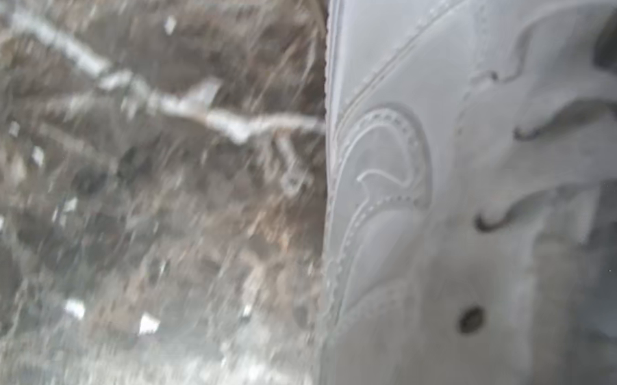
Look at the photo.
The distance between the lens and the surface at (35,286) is 179 mm.
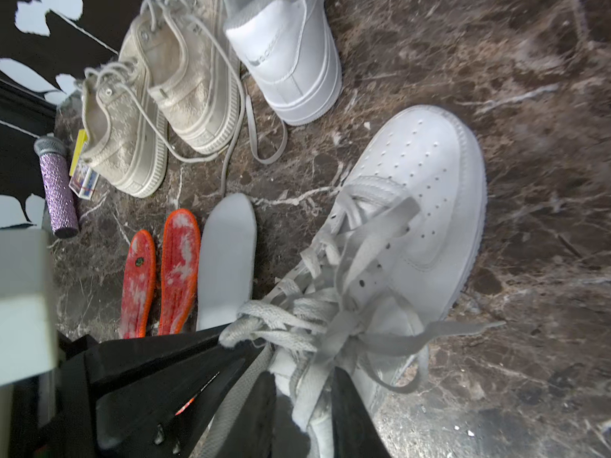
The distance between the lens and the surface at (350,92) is 257 mm.
